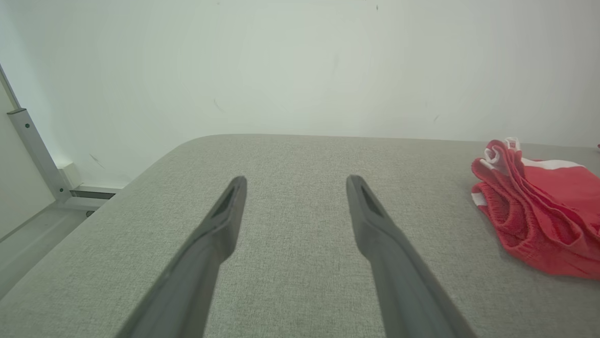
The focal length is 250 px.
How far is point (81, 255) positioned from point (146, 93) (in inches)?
22.09

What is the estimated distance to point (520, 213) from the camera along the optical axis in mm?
239

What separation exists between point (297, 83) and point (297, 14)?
15.5 centimetres

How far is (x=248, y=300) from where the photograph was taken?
211mm

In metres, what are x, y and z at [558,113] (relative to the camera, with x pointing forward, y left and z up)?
(0.624, -0.668, 0.143)

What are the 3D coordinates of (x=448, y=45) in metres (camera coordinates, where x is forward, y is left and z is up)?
(0.582, -0.348, 0.288)

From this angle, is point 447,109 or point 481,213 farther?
point 447,109

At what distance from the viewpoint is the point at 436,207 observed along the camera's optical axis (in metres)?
0.297

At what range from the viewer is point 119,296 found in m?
0.212

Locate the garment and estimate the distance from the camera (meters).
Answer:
(544,221), 0.217 meters

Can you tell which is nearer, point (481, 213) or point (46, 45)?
point (481, 213)

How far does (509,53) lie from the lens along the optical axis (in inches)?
22.72

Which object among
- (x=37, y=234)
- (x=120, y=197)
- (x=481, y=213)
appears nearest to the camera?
(x=481, y=213)

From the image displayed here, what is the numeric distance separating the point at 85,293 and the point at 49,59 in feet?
2.644

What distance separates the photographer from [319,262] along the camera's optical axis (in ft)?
0.788

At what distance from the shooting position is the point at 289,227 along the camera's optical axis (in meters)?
0.275

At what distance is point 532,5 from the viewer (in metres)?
0.531

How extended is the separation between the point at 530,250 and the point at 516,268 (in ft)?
0.076
